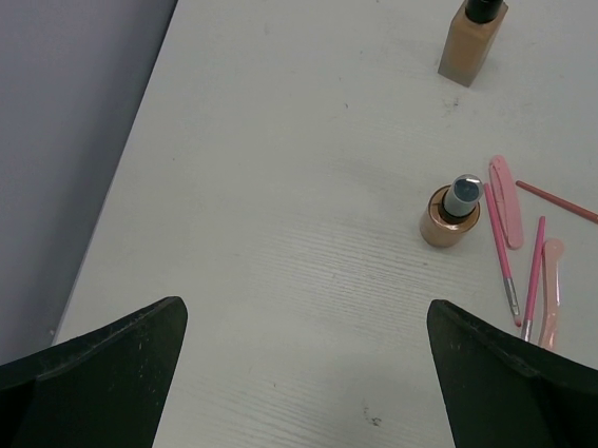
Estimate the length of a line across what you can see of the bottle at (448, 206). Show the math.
Physical size ≈ 3.5 cm
Edges: (436, 192), (469, 229)
Apparent size = √((469 - 436)² + (229 - 192)²) = 50 px
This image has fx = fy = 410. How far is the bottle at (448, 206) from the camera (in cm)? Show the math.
Distance = focal length × physical size / apparent size = 410 × 3.5 / 50 = 28.7 cm
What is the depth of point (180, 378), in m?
0.339
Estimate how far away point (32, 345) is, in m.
0.375
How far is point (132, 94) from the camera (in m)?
0.407
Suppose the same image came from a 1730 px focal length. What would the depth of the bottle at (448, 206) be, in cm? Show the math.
Distance = focal length × physical size / apparent size = 1730 × 3.5 / 50 = 121.1 cm
